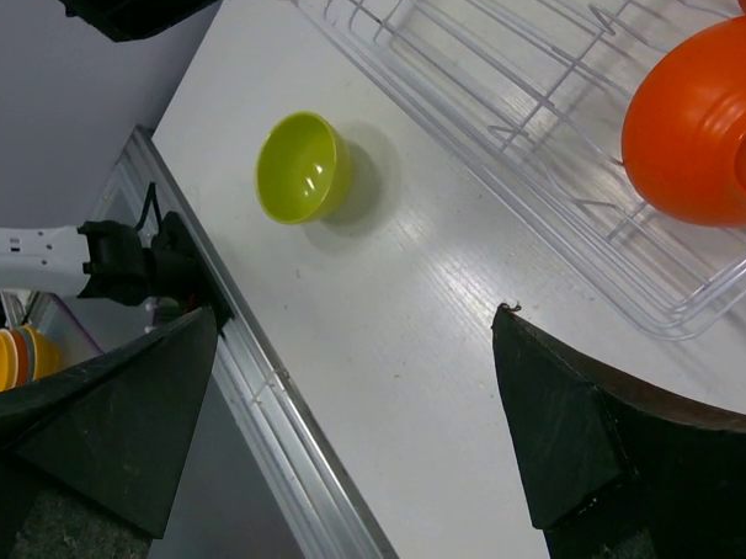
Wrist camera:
[request] With x growing to the right, is centre_x minus the rack near (520, 65)'s x less than zero? Answer in JSON.
[reply] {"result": "yes"}
[request] Turning the image 90 degrees clockwise, in which half would the orange bowl near (688, 118) land, top or bottom? Answer in JSON.
[reply] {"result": "bottom"}
[request] Compared with panning right, does panning the camera left carry less or more chance of the orange bowl near (688, 118) blocking the middle of the view? Answer in JSON.
[reply] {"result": "less"}
